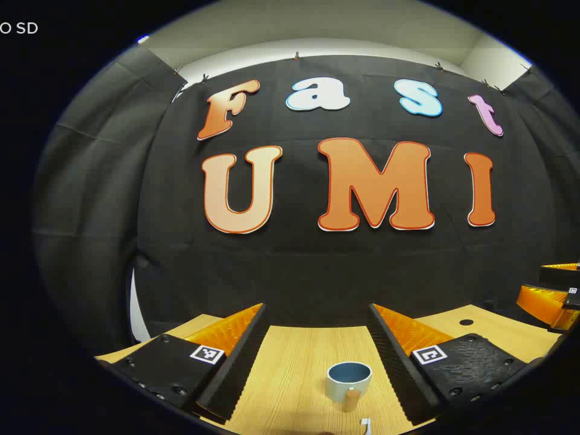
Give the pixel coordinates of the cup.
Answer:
(349, 382)

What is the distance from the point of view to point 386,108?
555 millimetres

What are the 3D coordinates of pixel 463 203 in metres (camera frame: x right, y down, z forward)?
(0.616, -0.064, 0.484)

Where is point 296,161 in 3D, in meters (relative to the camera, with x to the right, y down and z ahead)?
(0.016, -0.206, 0.598)

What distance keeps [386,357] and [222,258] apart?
23.84 inches

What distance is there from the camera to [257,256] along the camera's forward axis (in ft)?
1.950

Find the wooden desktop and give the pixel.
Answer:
(301, 362)

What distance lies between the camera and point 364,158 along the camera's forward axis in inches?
21.95

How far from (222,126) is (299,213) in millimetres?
481

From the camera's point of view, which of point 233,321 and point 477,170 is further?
point 477,170

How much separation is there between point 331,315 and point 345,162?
0.573 m

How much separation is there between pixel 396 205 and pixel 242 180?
19.72 inches

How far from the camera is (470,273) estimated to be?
0.449m

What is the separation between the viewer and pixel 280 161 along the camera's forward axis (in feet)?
1.970

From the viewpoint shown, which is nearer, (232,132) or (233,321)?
(233,321)

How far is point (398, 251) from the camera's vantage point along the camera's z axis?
0.539 meters

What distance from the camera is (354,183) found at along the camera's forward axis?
21.96 inches

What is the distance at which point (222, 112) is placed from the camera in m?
0.635
